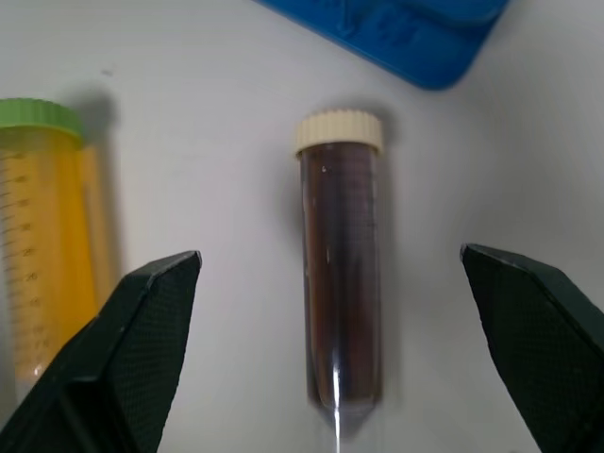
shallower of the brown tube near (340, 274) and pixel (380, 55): The brown tube near (340, 274)
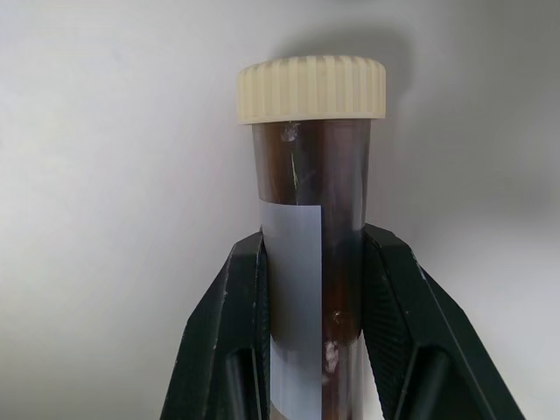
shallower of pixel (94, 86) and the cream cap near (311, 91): The cream cap near (311, 91)
